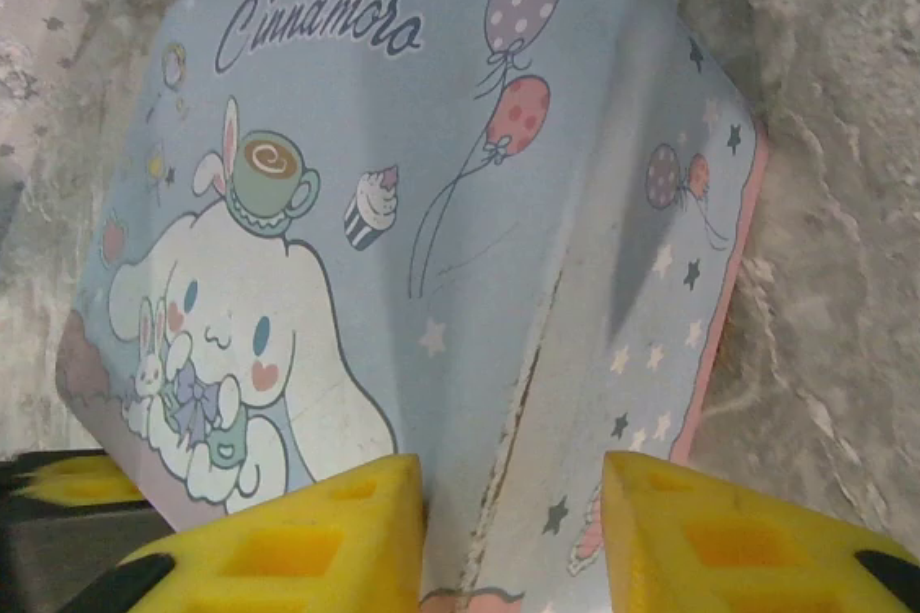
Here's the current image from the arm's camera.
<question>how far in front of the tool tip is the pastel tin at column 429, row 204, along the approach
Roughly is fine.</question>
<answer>~1 in</answer>
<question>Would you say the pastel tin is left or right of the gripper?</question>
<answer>left</answer>
